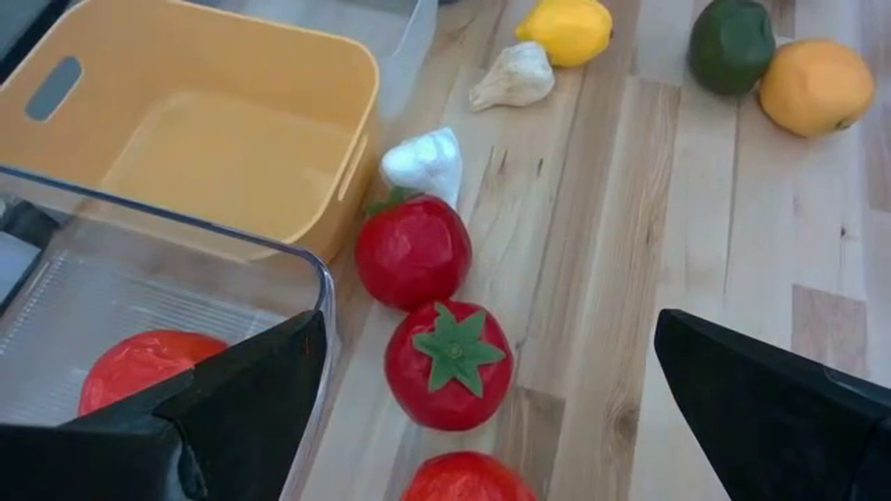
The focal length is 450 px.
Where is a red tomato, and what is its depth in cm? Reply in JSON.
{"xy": [447, 356], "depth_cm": 21.5}
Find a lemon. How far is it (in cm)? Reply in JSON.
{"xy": [567, 25], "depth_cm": 32.9}
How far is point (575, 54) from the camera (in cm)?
34.3
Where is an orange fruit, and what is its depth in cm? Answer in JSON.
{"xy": [817, 84], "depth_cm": 30.6}
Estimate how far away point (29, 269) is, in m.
0.28
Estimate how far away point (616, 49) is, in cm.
37.3
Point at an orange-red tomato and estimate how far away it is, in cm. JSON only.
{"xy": [465, 475], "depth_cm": 21.0}
